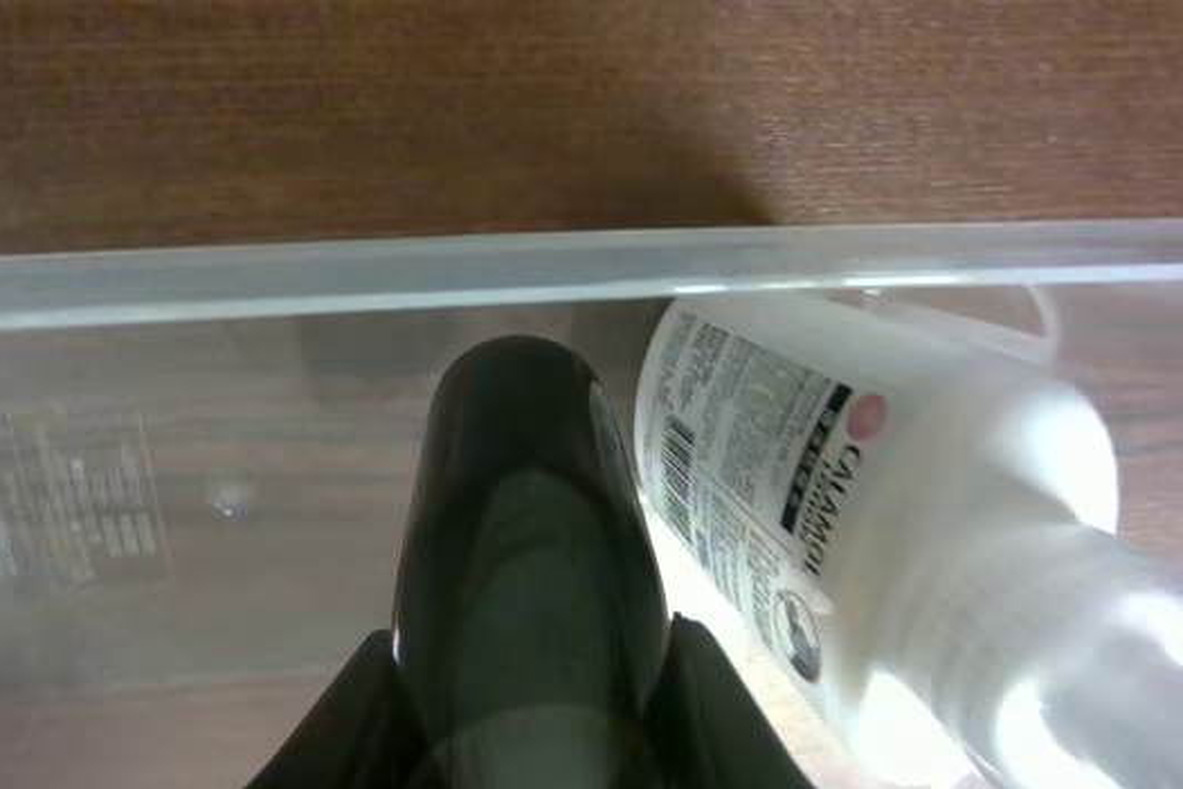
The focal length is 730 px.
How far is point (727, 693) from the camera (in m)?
0.069
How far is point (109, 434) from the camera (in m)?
0.174
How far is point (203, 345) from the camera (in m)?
0.170
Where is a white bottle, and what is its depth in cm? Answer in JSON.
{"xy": [882, 482], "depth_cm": 9.3}
